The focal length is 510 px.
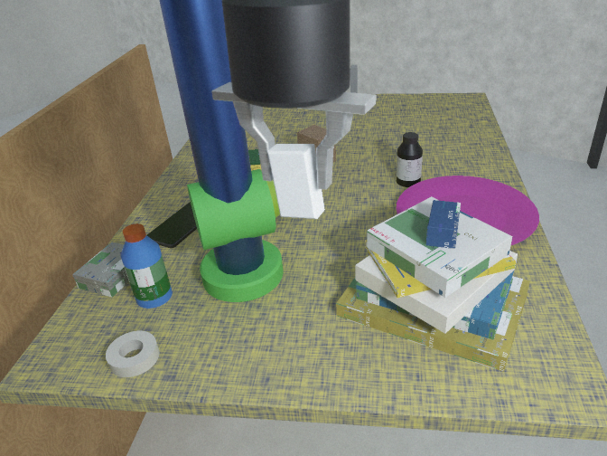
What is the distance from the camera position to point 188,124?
0.683 meters

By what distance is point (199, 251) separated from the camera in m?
0.920

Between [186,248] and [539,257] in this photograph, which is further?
[186,248]

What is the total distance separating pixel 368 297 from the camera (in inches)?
28.90

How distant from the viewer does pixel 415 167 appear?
1027mm

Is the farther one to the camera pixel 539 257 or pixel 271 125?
pixel 271 125

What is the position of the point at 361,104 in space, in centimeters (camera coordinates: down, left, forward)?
(-7.0, -3.3, 28.9)

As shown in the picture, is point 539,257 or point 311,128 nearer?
point 539,257

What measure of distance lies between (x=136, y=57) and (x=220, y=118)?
0.980 metres

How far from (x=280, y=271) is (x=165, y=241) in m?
0.246

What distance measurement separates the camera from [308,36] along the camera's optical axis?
266 millimetres

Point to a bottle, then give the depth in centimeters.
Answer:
(409, 160), 101.7 centimeters

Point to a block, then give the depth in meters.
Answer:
(296, 180), 0.335 meters

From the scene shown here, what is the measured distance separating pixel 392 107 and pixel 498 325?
2.874 feet

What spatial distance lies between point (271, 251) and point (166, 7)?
39.6 centimetres

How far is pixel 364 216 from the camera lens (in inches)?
38.28

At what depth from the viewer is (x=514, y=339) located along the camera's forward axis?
691 millimetres

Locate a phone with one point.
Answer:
(175, 228)

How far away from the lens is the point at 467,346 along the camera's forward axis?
0.658 metres

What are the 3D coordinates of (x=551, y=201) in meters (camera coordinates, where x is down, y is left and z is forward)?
(-0.128, -1.190, 2.408)
